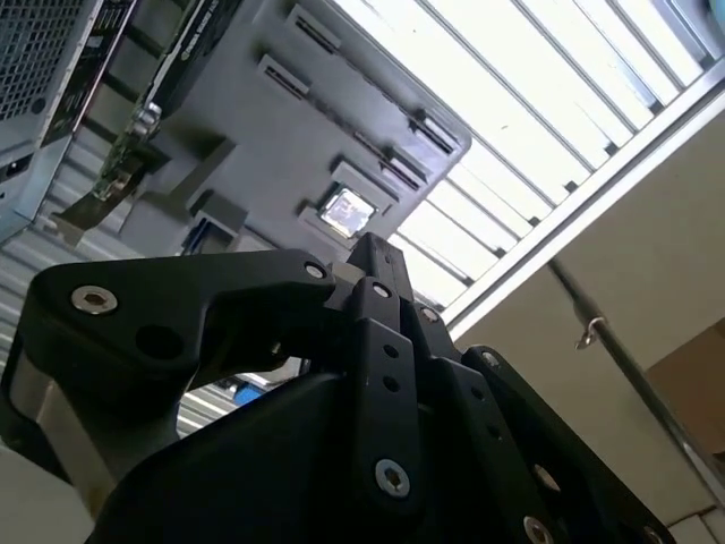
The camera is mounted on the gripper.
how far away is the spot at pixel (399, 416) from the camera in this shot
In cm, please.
about 7.5 centimeters

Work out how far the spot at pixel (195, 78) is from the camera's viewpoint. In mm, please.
about 288 millimeters

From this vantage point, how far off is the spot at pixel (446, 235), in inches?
about 15.5 inches

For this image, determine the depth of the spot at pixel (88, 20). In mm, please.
about 254 millimeters

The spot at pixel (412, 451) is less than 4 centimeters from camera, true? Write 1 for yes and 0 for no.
0

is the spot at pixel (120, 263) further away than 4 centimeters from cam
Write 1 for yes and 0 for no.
1

